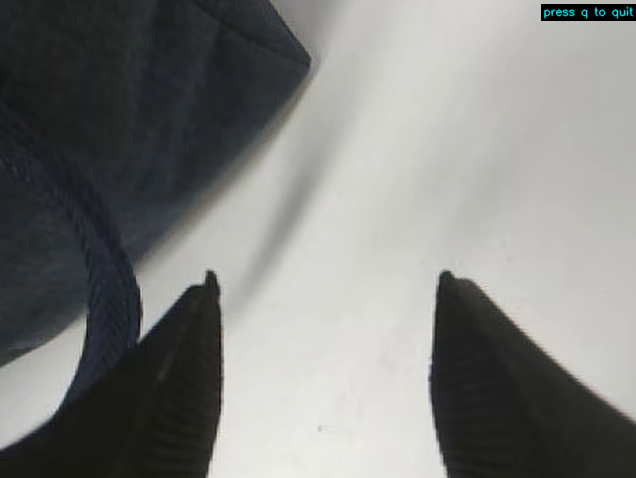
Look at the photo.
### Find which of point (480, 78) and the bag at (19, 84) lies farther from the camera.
point (480, 78)

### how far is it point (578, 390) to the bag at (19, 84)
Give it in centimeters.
13.0

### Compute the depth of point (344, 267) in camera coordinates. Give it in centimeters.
29.6

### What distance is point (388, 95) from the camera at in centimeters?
29.5

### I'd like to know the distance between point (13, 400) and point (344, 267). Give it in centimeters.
16.3

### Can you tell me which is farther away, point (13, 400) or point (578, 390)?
point (13, 400)

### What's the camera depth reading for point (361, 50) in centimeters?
29.9

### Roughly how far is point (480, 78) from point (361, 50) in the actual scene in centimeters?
5.3

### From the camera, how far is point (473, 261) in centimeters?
28.4

